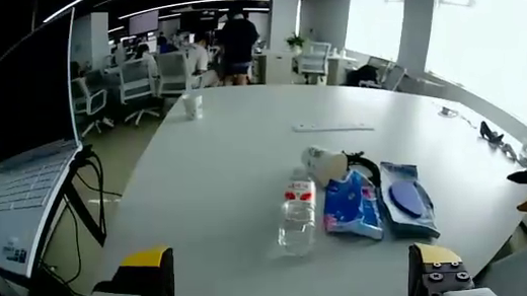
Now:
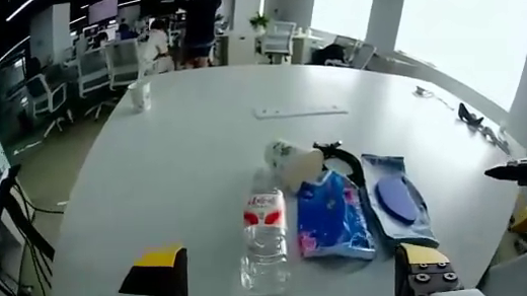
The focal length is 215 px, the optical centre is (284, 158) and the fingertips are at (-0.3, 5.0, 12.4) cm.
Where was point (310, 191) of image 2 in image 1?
[336, 186]
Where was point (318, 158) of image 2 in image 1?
[344, 161]
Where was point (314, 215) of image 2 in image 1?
[338, 203]
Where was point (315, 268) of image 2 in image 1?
[336, 241]
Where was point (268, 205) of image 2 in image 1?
[303, 188]
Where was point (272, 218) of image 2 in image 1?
[306, 196]
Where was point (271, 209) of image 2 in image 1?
[305, 191]
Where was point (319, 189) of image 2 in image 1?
[343, 185]
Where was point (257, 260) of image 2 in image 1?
[291, 228]
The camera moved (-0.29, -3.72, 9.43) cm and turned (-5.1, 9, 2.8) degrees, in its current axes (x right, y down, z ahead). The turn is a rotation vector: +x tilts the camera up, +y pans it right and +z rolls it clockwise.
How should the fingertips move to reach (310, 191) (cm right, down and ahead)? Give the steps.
Match in image 1: (336, 186)
Lens distortion: small
Without the rotation = (336, 186) rotated by (5.1, -9, -2.8) degrees = (302, 165)
Shift in y = 165 − 191 = -26 px
Pixels from centre = 165 − 158 = 7 px
Depth = (focal length × move down − pixels from centre × move ahead) / shift = (215 × (-3.72) − 7 × 9.43) / (-26) = (-799.8 − 66.01) / (-26) = -865.81 / (-26) = 33.3 cm
Right of the camera = (x − centre x) × depth / focal length = (310 − 284) × 33.3 / 215 = 4.0 cm
Down from the camera = (y − centre y) × depth / focal length = (191 − 158) × 33.3 / 215 = 5.1 cm
Offset = (right, down, depth) − fingertips = (4.0, 5.1, 33.3) − (-0.3, 5.0, 12.4) = (4.3, 0.1, 20.9) cm
Between the fingers? no
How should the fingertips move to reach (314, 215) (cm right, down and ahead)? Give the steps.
Match in image 1: (338, 203)
Lens distortion: small
Without the rotation = (338, 203) rotated by (5.1, -9, -2.8) degrees = (304, 181)
Shift in y = 181 − 215 = -34 px
Pixels from centre = 181 − 158 = 23 px
Depth = (focal length × move down − pixels from centre × move ahead) / shift = (215 × (-3.72) − 23 × 9.43) / (-34) = (-799.8 − 216.89) / (-34) = -1016.69 / (-34) = 29.9 cm
Right of the camera ≈ 4.3 cm
Down from the camera ≈ 8.2 cm
Offset = (right, down, depth) − fingertips = (4.3, 8.2, 29.9) − (-0.3, 5.0, 12.4) = (4.6, 3.2, 17.5) cm
Between the fingers? no
